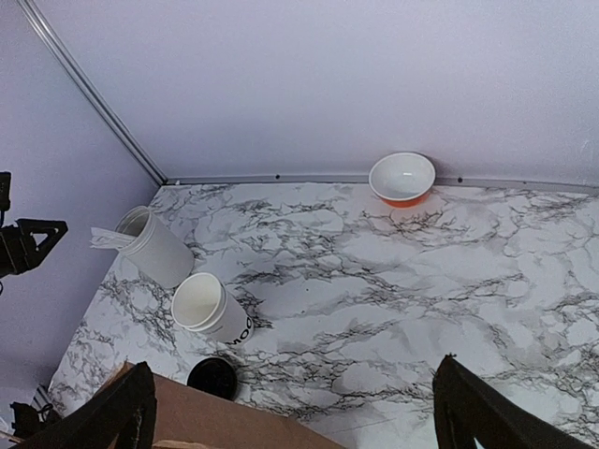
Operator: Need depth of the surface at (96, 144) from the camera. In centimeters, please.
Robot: Somewhere near 78.3 cm.
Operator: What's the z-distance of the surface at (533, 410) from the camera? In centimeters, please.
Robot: Roughly 27.9 cm from the viewpoint.
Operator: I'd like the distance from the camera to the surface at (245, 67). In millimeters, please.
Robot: The surface at (245, 67) sits about 545 mm away.
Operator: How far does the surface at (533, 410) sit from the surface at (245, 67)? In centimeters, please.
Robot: Around 70.5 cm, point to point.
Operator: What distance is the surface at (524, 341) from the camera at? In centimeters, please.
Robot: 33.9 cm.
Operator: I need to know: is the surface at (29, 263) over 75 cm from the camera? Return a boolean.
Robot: false
